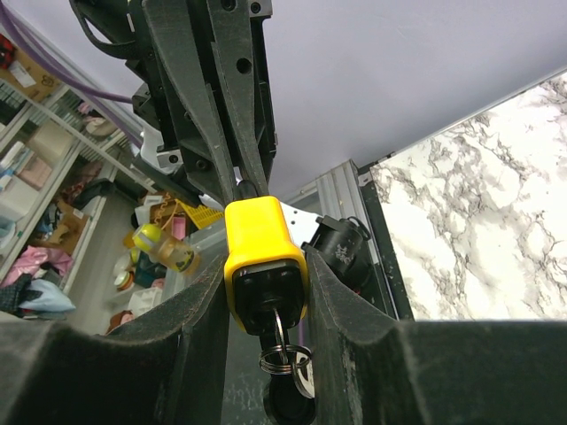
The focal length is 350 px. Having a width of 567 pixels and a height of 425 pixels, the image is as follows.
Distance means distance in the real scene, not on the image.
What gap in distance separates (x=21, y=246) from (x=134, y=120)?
1543mm

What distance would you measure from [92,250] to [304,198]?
213.9 centimetres

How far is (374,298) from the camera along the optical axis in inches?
22.58

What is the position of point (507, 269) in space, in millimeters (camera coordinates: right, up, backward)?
(309, -77, -480)

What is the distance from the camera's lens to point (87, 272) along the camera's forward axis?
2.313 meters

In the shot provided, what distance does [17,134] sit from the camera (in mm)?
2048

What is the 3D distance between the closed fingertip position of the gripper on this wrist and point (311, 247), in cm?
35.9

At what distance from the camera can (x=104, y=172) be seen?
257.5cm

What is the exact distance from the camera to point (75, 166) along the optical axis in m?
2.524

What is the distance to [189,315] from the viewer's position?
82mm

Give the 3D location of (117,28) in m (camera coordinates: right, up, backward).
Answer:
(-0.116, 0.128, -0.237)

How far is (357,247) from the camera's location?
1.706ft

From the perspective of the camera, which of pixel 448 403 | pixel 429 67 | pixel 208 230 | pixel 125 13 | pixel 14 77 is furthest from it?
pixel 14 77

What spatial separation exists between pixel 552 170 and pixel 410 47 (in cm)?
30.6

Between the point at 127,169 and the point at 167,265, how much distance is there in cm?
180.1

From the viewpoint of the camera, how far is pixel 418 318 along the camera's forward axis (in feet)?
1.686

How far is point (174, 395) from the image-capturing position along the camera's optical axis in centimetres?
6.2

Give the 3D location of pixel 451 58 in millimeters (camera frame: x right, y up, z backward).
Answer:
(301, 283, -627)

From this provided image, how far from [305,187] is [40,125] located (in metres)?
2.181

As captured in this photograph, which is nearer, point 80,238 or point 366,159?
point 366,159

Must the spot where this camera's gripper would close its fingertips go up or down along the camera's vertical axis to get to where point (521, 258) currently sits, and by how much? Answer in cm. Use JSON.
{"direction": "down", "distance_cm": 4.2}

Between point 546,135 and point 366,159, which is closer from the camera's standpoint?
point 546,135

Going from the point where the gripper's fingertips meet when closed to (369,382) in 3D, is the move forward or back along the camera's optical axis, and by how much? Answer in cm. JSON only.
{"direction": "back", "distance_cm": 9.5}

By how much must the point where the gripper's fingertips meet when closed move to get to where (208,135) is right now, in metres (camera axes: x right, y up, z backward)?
(-0.032, 0.059, -0.022)

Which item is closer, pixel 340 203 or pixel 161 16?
pixel 161 16

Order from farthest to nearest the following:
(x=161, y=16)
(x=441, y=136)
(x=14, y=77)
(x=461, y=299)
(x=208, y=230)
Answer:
(x=14, y=77)
(x=208, y=230)
(x=441, y=136)
(x=461, y=299)
(x=161, y=16)

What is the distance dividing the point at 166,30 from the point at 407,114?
628 mm
